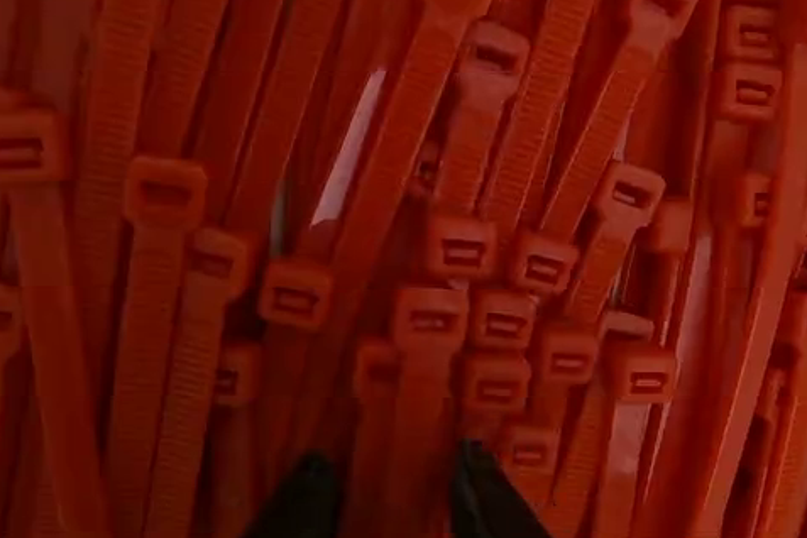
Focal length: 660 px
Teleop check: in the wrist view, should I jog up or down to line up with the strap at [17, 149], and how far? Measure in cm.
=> 4.9 cm up
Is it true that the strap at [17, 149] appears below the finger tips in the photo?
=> no
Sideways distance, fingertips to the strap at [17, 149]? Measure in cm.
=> 4.3 cm to the left
